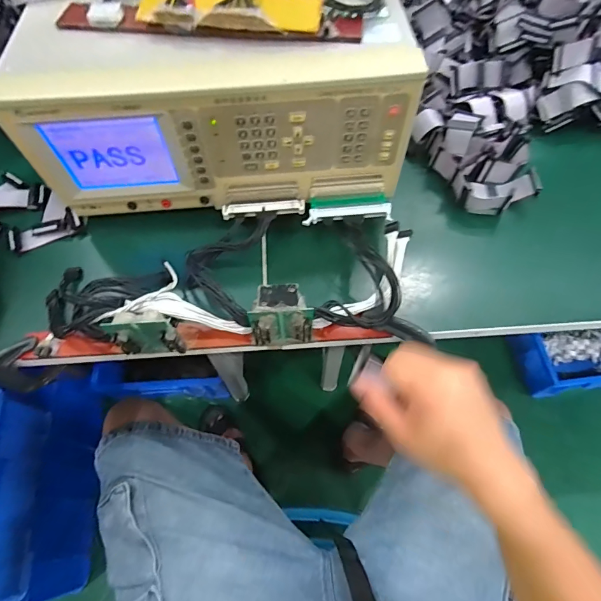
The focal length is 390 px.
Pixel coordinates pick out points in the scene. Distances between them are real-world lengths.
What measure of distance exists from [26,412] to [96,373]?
0.767 feet

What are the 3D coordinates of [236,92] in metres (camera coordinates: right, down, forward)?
(-0.061, -0.199, 0.368)

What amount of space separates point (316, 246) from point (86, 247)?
0.988 ft

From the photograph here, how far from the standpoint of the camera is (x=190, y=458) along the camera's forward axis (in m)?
0.57

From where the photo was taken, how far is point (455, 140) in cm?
54.1

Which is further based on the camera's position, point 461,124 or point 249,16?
point 461,124

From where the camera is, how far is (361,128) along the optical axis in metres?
0.42

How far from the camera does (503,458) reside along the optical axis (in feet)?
0.96

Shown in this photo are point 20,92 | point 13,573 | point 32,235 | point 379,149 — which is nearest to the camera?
point 20,92

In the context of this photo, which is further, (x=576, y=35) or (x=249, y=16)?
(x=576, y=35)

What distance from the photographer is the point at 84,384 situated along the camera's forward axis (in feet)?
3.23

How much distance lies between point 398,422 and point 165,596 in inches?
13.94

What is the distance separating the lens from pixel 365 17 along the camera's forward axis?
411 millimetres

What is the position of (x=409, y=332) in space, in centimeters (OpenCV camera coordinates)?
(11.9, 3.5, 42.1)

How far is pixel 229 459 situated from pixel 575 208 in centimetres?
76.6

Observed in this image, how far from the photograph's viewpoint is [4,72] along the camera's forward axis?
372mm

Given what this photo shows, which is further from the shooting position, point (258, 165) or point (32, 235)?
point (32, 235)

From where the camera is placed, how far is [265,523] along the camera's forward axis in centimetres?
51.5

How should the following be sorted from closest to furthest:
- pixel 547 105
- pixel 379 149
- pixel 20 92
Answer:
pixel 20 92 < pixel 379 149 < pixel 547 105

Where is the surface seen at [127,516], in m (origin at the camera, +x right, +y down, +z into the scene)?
(-0.221, 0.277, 0.493)

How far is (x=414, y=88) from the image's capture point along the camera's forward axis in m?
0.38

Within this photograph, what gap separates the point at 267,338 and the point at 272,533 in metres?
0.28

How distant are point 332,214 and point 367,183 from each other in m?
0.06
